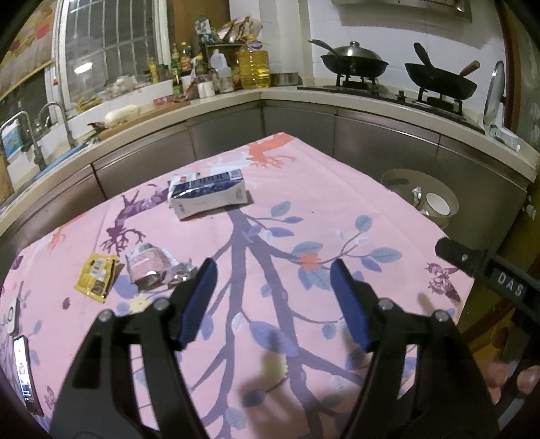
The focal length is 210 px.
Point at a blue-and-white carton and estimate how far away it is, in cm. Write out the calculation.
Pixel: (207, 194)
Opposite edges: (204, 177), (211, 209)
Size in pixels = √((211 − 204)² + (209 − 177)²) = 33 px
Actual size ≈ 5.2 cm
Distance = focal length × actual size / size in pixels = 210 × 5.2 / 33 = 33.1 cm
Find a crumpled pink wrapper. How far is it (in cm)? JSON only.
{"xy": [152, 266], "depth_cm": 22.3}
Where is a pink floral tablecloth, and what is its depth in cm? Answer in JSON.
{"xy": [337, 202], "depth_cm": 33.7}
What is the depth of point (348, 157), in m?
0.712
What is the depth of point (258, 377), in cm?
15.4
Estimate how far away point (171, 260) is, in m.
0.262
